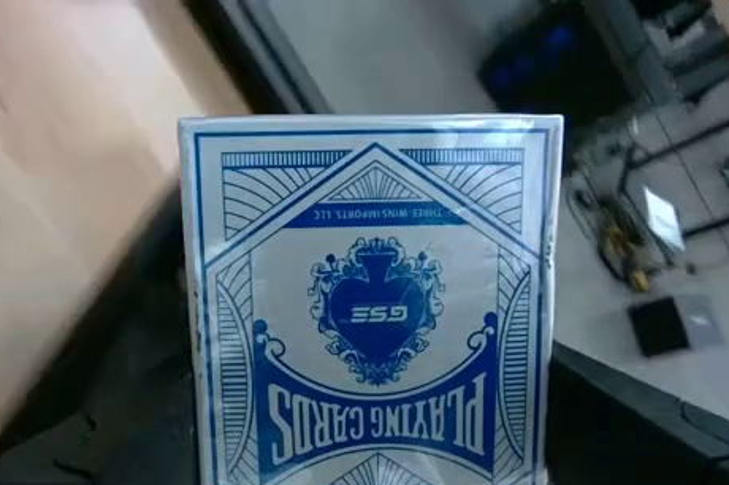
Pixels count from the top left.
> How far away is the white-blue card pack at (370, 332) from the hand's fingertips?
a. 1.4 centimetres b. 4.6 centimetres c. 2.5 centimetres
c
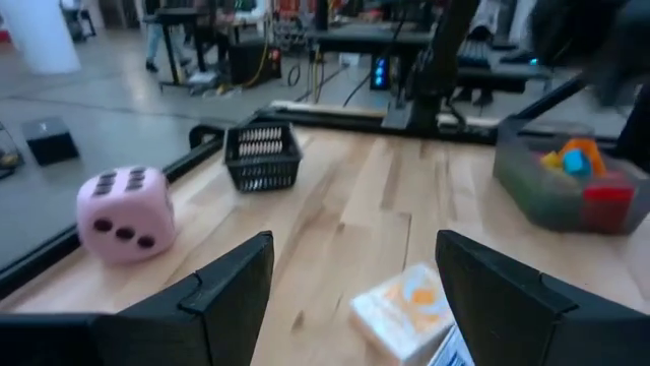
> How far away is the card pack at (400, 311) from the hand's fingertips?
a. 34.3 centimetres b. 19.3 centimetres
b
